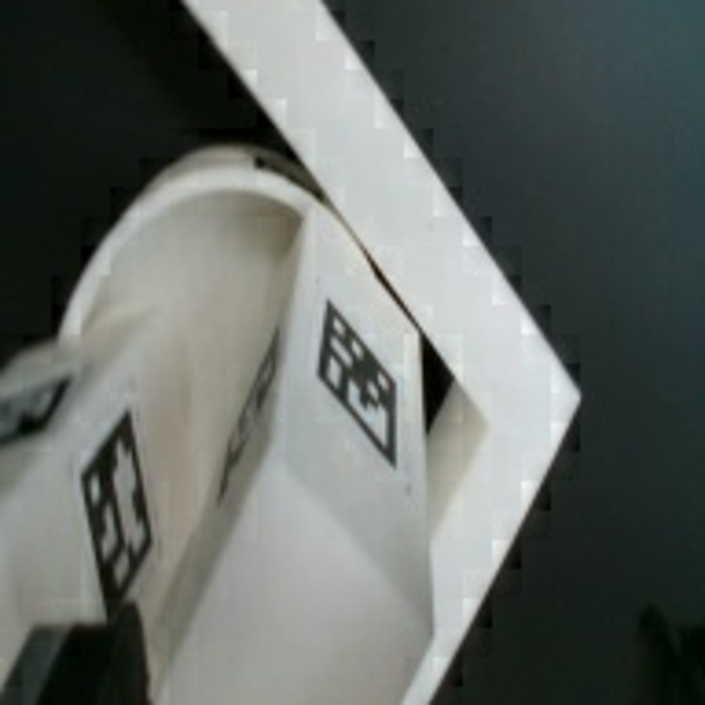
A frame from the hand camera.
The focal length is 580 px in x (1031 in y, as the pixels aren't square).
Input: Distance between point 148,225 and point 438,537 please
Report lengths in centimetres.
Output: 9.4 centimetres.
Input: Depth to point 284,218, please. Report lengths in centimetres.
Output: 16.1 centimetres.
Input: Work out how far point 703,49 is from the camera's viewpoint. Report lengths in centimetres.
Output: 18.9 centimetres.
